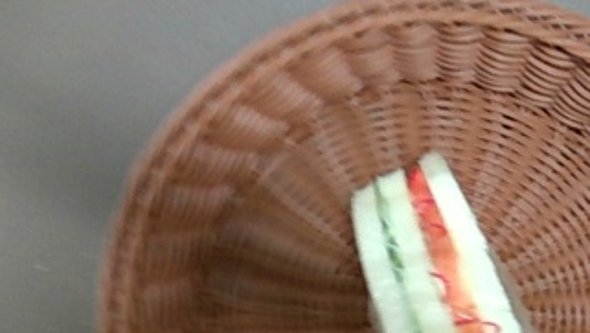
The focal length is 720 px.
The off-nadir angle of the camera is 7 degrees.
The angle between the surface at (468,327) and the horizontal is 41 degrees.
